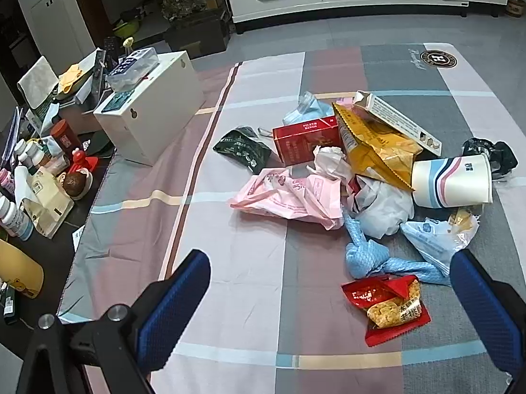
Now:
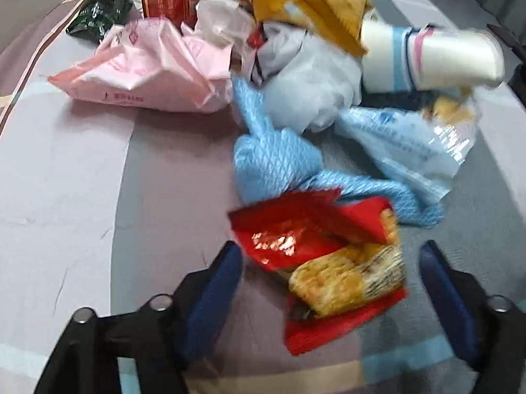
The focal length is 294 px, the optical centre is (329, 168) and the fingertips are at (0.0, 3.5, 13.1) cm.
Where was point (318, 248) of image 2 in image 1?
[382, 297]
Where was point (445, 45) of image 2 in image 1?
[458, 182]
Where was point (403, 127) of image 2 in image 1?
[431, 236]
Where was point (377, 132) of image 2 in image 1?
[418, 238]
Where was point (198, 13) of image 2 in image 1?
[316, 157]
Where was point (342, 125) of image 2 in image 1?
[402, 232]
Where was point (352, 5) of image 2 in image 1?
[404, 162]
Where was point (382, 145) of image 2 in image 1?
[421, 244]
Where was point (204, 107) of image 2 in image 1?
[330, 229]
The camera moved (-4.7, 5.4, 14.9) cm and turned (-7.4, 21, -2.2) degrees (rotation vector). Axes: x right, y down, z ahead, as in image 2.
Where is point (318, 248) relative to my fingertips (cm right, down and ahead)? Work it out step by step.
Same point in image 1: (382, 297)
Lens distortion: too large to triangulate
Depth ≈ 11.1 cm
Right of the camera = (x - centre x) · depth / focal length = (318 - 329) · 11.1 / 294 = -0.4 cm
Down from the camera = (y - centre y) · depth / focal length = (248 - 168) · 11.1 / 294 = 3.0 cm
Offset = (right, down, depth) - fingertips = (-0.4, 3.0, 11.1) - (0.0, 3.5, 13.1) = (-0.4, -0.5, -2.0) cm
Between the fingers? yes
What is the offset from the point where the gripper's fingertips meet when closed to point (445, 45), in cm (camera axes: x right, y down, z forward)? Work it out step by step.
Same point in image 1: (458, 182)
Lens distortion: too large to triangulate
Depth ≈ 15.9 cm
Right of the camera ≈ 7.1 cm
Down from the camera ≈ -7.6 cm
Offset = (right, down, depth) - fingertips = (7.1, -7.6, 15.9) - (0.0, 3.5, 13.1) = (7.1, -11.1, 2.8) cm
Between the fingers? no
